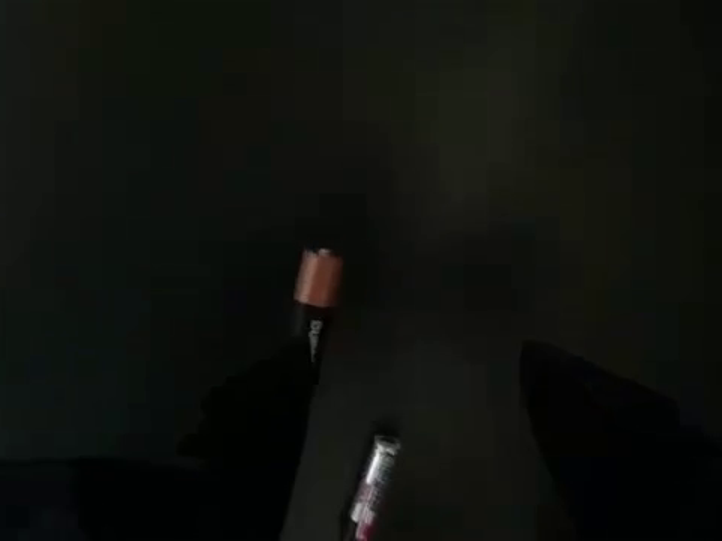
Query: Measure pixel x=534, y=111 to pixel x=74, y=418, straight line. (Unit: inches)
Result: I'd say 8.0 inches.
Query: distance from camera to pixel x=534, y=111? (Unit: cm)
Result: Around 16.9 centimetres.
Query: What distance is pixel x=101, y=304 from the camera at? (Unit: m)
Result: Roughly 0.178 metres.
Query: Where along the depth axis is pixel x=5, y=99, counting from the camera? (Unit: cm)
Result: Looks like 16.9 centimetres.
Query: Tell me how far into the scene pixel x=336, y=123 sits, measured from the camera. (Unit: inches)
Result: Close to 6.7 inches.
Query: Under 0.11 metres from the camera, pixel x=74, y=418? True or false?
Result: false
